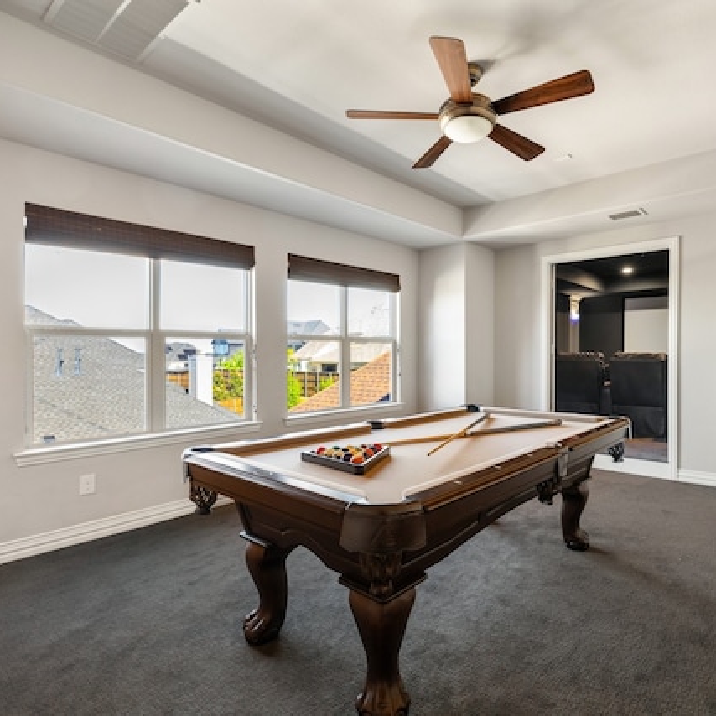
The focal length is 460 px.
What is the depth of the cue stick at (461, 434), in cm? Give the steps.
Opposite edges: (428, 456), (489, 413)
Actual span ≈ 38.7 cm
Span in the image = √((489 - 428)² + (456 - 413)²) = 75 px
Depth = focal length · actual span / span in the image = 460 · 38.7 / 75 = 237.4 cm
